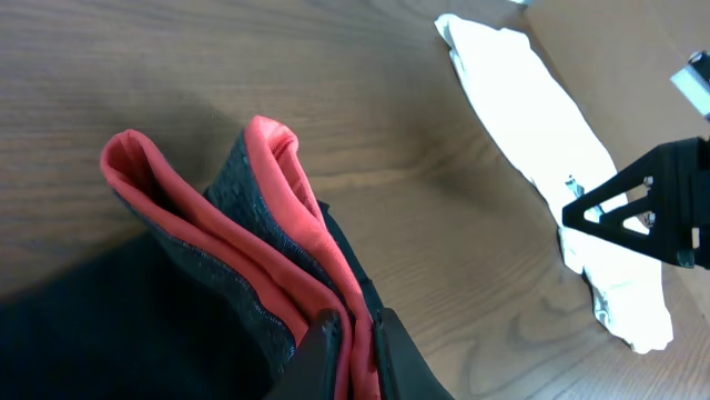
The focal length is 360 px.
point (396, 119) depth (from camera) = 42.8 cm
3D distance between point (465, 188) and point (64, 35) = 41.1 cm
point (171, 92) observed depth = 30.3 cm
depth reading for point (64, 35) = 27.8 cm
point (171, 92)–point (139, 87) distance = 2.4 cm
point (624, 148) depth = 67.1 cm
camera range to point (454, 318) = 35.5 cm
